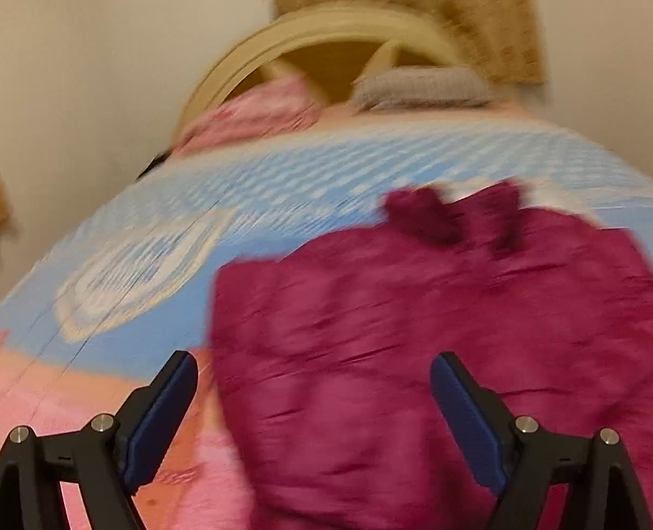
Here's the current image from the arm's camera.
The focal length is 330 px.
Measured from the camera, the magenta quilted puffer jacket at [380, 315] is 24.2 cm away.
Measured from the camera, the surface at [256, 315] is 27.0 cm away.
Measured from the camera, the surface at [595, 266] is 25.4 cm away.
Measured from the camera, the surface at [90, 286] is 43.6 cm away.
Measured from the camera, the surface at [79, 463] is 4.8 cm away.
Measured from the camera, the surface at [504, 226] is 31.5 cm away.
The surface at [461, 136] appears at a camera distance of 77.8 cm.
